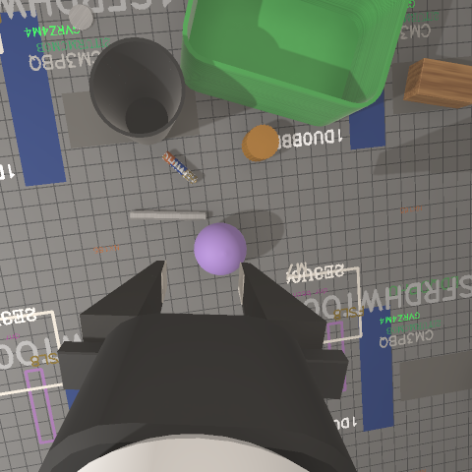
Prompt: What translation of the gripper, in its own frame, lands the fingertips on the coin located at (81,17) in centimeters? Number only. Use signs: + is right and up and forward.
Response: -12.8, +19.2, +20.1

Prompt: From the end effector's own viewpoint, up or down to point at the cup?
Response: up

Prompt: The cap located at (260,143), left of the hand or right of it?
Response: right

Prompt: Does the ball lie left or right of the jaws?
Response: right

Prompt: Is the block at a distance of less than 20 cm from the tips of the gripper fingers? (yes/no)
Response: no

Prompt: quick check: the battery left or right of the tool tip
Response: left

